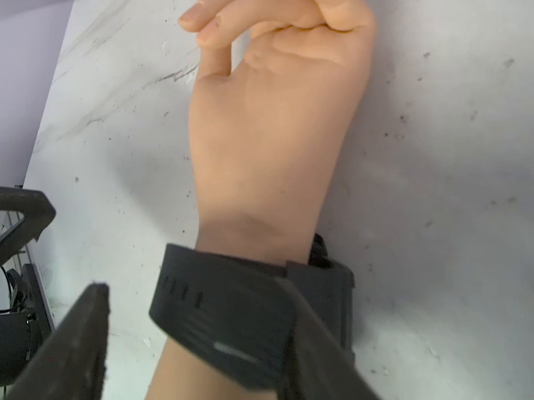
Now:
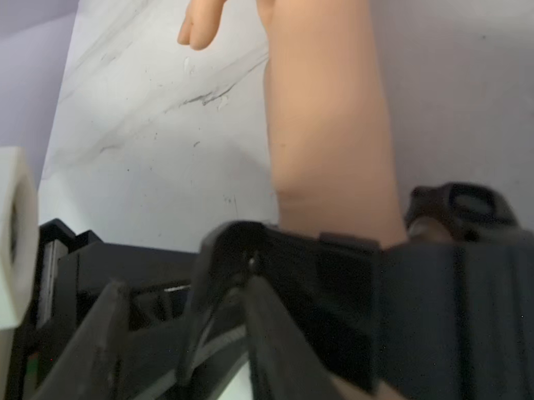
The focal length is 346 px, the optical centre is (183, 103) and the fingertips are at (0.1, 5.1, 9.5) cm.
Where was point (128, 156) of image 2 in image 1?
[110, 127]
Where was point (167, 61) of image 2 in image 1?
[148, 44]
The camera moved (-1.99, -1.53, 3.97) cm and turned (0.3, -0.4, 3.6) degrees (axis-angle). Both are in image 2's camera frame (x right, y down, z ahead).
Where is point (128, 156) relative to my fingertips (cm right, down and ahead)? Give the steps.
Match in image 1: (110, 127)
Lens distortion: small, but non-square pixels can throw off triangulation
Depth by eye ≈ 31.8 cm
Right of the camera ≈ -5.1 cm
Down from the camera ≈ 4.5 cm
Offset = (right, down, depth) - fingertips = (-5.1, 4.5, 31.8) - (0.1, 5.1, 9.5) = (-5.2, -0.6, 22.3) cm
Would closing now pinch that exact spot? no
